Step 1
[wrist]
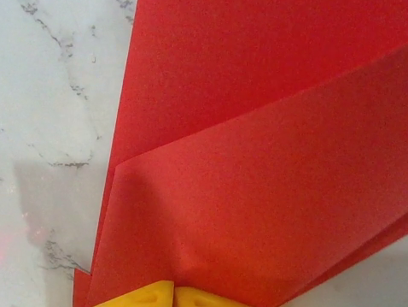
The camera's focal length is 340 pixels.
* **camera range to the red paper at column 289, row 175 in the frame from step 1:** 6.6 centimeters.
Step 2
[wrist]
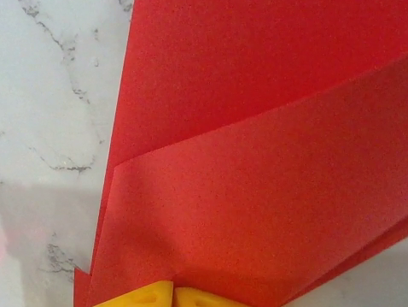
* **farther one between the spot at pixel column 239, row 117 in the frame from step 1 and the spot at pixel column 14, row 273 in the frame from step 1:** The spot at pixel column 14, row 273 in the frame from step 1.
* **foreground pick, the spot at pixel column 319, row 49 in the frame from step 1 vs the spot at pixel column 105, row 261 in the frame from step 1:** The spot at pixel column 319, row 49 in the frame from step 1.
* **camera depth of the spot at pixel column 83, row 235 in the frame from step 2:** 10.4 centimeters.
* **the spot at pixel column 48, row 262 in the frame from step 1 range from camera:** 11.8 centimeters.
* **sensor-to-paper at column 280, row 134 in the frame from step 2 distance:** 6.3 centimeters.
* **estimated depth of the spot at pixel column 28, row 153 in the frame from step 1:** 11.0 centimeters.
